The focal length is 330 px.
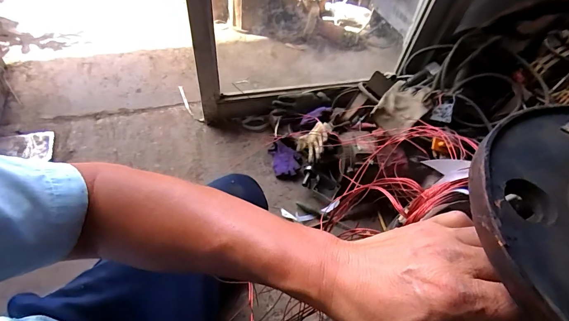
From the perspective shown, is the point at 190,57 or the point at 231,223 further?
the point at 190,57

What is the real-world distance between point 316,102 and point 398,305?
985 millimetres

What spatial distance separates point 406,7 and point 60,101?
133.2 centimetres

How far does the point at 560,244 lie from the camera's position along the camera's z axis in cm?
18.6

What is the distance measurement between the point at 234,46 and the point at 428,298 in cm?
139.4

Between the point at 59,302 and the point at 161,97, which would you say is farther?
the point at 161,97

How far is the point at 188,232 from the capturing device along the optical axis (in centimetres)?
26.5

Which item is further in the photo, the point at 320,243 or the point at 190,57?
the point at 190,57

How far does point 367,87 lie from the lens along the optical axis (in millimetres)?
1009

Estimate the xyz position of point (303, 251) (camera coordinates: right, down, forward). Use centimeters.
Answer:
(1.4, 6.7, 24.1)

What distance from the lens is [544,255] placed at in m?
0.181

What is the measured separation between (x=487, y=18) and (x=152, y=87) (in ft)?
4.057

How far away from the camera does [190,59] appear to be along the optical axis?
1.352m

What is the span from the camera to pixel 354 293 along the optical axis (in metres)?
0.213

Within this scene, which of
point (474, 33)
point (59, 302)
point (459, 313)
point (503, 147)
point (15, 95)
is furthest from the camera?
point (15, 95)

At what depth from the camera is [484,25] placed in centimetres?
107.3

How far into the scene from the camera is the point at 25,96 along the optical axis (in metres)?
1.168

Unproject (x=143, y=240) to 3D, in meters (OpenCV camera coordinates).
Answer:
(-0.120, 0.068, 0.278)

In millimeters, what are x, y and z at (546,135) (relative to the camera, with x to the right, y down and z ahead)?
(194, -19, 242)

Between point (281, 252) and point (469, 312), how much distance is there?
0.398ft

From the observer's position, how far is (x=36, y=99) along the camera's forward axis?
45.94 inches

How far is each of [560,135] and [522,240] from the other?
4.29 inches

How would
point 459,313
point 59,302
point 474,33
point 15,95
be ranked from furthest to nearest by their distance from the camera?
point 15,95 > point 474,33 > point 59,302 > point 459,313
